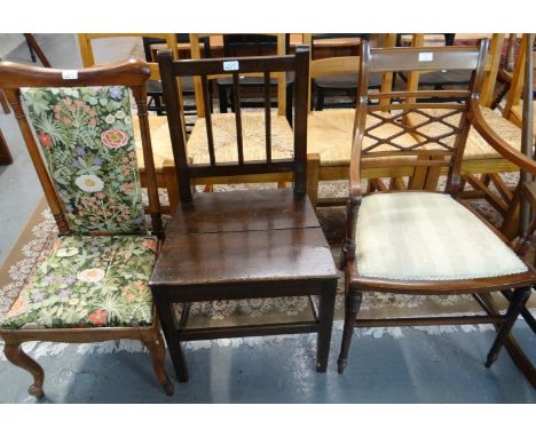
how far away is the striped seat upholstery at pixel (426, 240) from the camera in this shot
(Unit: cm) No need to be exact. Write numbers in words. One hundred thirty-five centimetres.
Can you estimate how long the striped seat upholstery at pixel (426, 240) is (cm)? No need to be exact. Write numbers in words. Forty-five centimetres.
